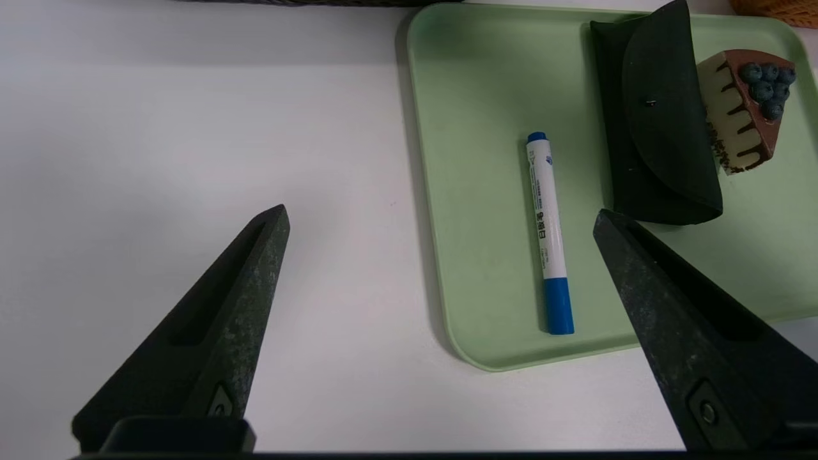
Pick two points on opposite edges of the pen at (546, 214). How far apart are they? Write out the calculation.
Real size ≈ 14.3 cm
Endpoints: (537, 131), (561, 334)
Size in pixels = √((561 - 537)² + (334 - 131)²) = 204 px
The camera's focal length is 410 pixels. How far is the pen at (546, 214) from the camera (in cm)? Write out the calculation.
Distance from the camera = focal length × real size / size in pixels = 410 × 14.3 / 204 = 28.7 cm
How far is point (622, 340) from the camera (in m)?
0.295
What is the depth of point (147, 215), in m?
0.251
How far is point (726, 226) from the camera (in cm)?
33.5
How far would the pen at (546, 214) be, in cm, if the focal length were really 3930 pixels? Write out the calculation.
Distance from the camera = focal length × real size / size in pixels = 3930 × 14.3 / 204 = 275.5 cm
